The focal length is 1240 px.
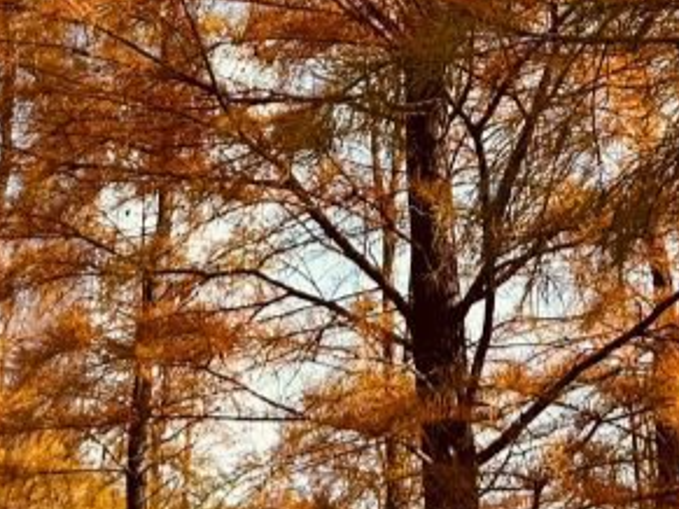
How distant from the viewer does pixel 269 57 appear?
4.27 metres

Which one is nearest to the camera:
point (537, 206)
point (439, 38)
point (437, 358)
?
point (439, 38)

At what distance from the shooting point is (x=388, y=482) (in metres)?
4.46

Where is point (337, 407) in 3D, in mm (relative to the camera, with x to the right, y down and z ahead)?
(-9, 551, 4451)

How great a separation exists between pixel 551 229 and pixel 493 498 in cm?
148

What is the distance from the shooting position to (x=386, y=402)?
432 cm

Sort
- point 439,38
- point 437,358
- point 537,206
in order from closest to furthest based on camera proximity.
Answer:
point 439,38, point 537,206, point 437,358

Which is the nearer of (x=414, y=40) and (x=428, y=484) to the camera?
(x=414, y=40)

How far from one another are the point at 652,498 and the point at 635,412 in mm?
312

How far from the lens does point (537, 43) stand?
123 inches

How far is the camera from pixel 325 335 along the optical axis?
4935 mm

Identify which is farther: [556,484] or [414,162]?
[414,162]

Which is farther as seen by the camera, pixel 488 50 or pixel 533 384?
pixel 533 384

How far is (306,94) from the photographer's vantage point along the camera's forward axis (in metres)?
4.24

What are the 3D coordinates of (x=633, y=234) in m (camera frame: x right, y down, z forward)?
(0.71, -0.05, 3.04)

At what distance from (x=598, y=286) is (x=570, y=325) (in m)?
0.35

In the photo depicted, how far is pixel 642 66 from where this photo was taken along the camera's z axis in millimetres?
3838

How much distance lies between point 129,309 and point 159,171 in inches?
35.0

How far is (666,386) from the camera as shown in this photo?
4.27m

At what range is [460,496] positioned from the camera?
410cm

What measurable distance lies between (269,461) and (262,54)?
1398mm

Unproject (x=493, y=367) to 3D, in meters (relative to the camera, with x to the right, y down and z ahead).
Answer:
(0.60, 0.44, 4.86)

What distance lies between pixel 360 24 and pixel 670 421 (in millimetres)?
1754
